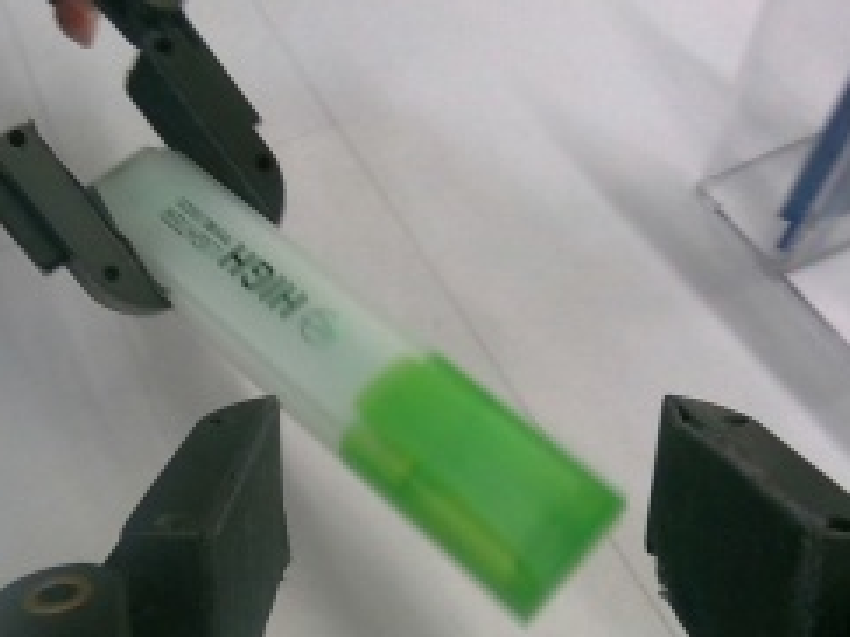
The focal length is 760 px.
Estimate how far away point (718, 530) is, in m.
0.084
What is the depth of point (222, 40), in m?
0.296
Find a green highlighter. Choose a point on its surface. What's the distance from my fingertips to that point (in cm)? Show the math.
Where the fingertips would meet: at (460, 456), depth: about 11.2 cm
Green highlighter: at (491, 491), depth: about 11.5 cm
Ahead = object depth - fingertip depth = 11.5 - 11.2 = 0.3 cm
Right of the fingertips: about 0.5 cm
Down from the fingertips: about 0.5 cm
Straight-line distance = sqrt(ahead^2 + right^2 + down^2) = sqrt(0.3^2 + 0.5^2 + 0.5^2) = 0.8 cm
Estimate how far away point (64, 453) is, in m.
0.211
